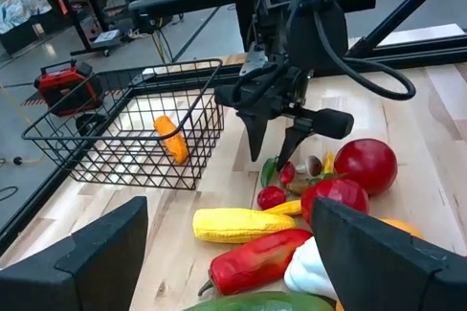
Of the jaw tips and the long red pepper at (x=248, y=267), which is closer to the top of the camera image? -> The jaw tips are nearer the top of the camera image than the long red pepper at (x=248, y=267).
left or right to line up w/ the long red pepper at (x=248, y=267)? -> Right, I think.
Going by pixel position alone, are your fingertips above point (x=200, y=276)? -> Yes.
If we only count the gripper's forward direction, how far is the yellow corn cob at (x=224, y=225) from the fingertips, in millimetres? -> The yellow corn cob at (x=224, y=225) is 212 mm ahead.
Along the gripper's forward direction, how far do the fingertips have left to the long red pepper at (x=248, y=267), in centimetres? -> Roughly 16.0 cm.
